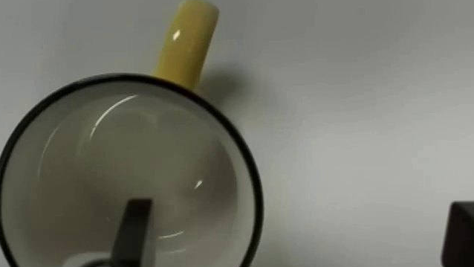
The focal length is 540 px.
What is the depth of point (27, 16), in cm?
25.4
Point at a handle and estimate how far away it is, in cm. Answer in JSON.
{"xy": [189, 35], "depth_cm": 19.7}
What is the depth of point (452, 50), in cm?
24.8
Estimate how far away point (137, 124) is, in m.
0.24
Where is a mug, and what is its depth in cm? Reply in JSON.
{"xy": [123, 139], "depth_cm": 23.9}
